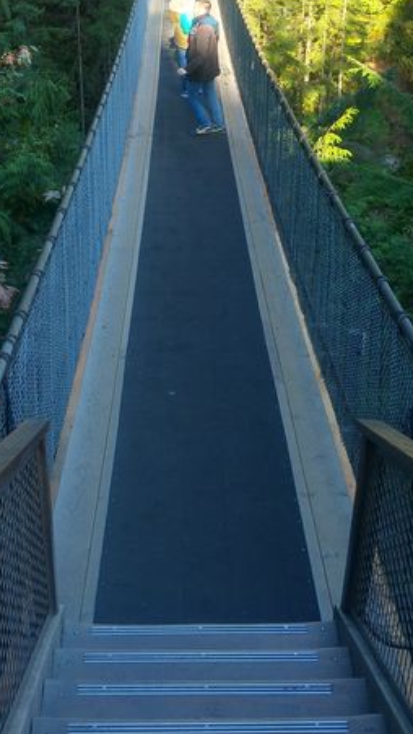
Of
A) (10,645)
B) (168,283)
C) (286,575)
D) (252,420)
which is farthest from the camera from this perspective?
(168,283)

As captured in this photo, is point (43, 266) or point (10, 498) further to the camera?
point (43, 266)

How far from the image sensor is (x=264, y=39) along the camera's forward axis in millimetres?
25140

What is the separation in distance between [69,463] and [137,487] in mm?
424

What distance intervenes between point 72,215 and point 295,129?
7.81 ft

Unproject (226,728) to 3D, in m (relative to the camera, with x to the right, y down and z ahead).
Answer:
(0.07, 1.12, 3.30)

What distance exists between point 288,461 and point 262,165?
509 centimetres

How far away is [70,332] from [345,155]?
947 cm

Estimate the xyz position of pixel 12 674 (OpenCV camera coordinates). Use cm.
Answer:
(-58, 91, 315)

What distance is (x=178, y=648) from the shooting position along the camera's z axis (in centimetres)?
414

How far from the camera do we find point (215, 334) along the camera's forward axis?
6953mm

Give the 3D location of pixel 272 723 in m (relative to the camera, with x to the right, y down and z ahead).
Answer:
(0.21, 1.11, 3.31)

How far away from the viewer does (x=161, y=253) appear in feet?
27.1

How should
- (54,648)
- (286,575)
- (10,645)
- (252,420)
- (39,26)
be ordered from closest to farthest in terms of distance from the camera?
(10,645)
(54,648)
(286,575)
(252,420)
(39,26)

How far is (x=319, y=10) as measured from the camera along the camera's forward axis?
25.4 m

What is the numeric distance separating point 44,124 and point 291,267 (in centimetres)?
805

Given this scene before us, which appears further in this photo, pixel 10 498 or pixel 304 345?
pixel 304 345

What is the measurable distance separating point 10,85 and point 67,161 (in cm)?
267

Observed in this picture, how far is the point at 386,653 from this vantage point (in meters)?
3.57

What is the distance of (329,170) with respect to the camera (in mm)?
16077

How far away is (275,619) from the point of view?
14.9 ft

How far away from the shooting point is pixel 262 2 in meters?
25.6

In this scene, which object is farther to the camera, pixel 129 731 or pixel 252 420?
pixel 252 420
